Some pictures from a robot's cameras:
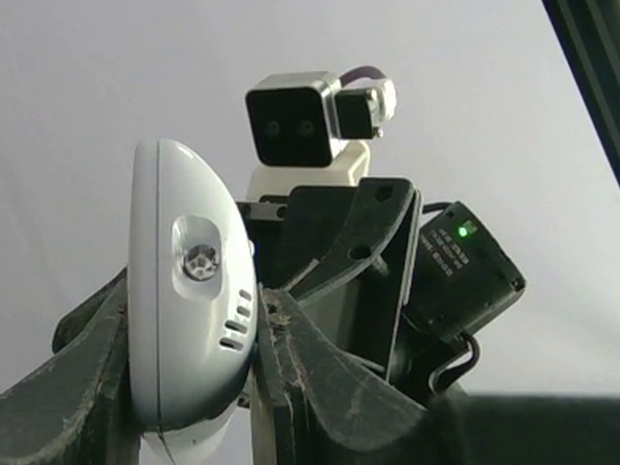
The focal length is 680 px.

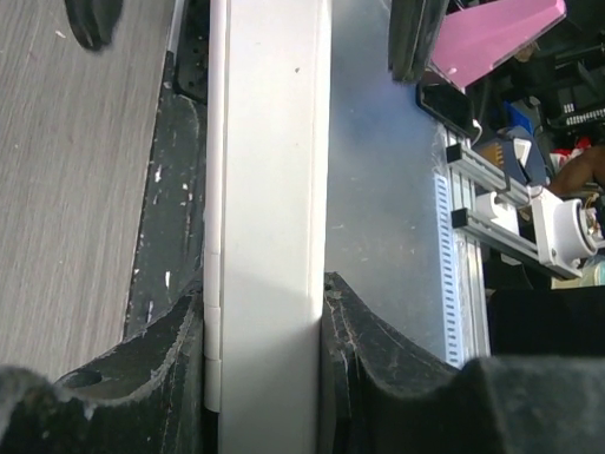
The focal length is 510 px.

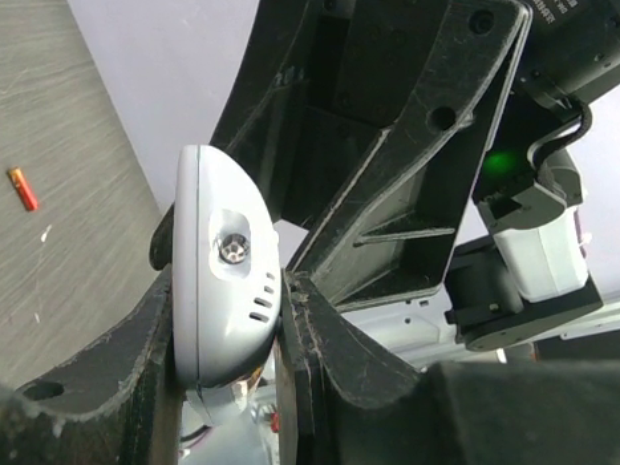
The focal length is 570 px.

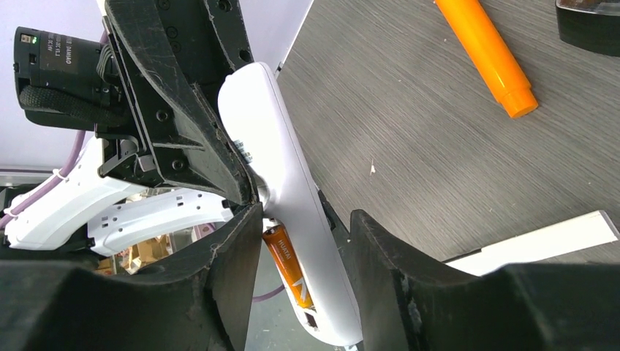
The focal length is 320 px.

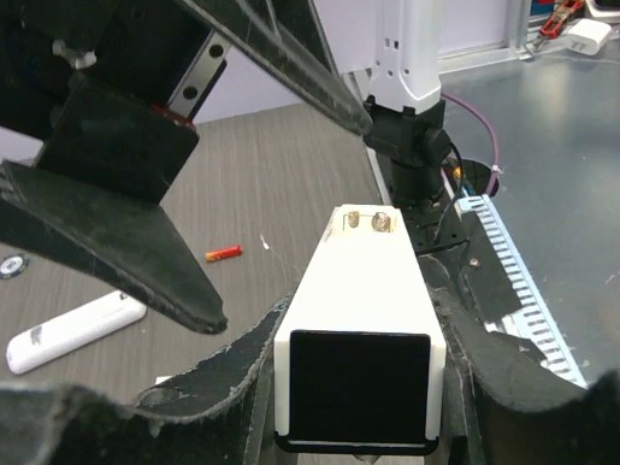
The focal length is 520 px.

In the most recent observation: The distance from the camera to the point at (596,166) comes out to 622 mm.
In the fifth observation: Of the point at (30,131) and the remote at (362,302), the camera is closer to the remote at (362,302).
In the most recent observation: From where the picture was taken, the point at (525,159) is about 657 mm away.
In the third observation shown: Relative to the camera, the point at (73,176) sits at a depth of 618 mm.
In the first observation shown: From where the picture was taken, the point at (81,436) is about 68 mm away.
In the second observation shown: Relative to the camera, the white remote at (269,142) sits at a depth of 102 mm.
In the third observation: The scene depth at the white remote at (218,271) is 97 mm.
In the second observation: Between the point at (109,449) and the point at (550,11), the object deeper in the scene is the point at (550,11).
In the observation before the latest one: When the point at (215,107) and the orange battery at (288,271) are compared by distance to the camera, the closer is the orange battery at (288,271).
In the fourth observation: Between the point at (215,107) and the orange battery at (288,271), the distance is 108 mm.
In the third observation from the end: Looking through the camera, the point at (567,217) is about 403 mm away.
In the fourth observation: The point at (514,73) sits 301 mm from the camera.
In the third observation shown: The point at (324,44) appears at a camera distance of 225 mm.
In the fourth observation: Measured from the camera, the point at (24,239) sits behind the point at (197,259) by 268 mm.
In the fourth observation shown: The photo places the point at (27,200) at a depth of 348 mm.
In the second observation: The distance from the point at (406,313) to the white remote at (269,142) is 599 mm.
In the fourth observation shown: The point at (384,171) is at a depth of 441 mm.
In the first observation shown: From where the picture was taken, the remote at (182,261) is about 98 mm away.
